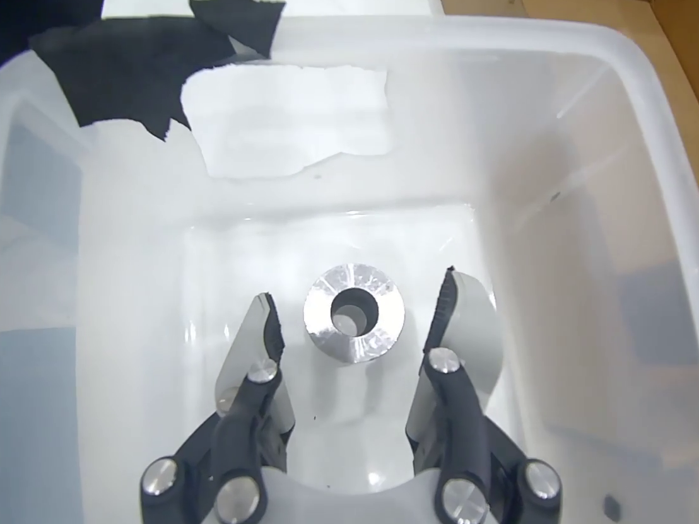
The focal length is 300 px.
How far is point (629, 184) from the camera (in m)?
0.091
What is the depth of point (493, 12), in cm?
14.9
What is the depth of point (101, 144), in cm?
10.3
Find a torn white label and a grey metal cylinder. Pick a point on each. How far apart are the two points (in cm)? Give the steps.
Torn white label: pixel (258, 122), depth ≈ 10.5 cm
Grey metal cylinder: pixel (353, 306), depth ≈ 12.0 cm
Offset across the image ≈ 7.4 cm
Depth offset = 12.0 - 10.5 = 1.5 cm
Straight-line distance = sqrt(offset across the image^2 + depth offset^2) = sqrt(7.4^2 + 1.5^2) = 7.6 cm
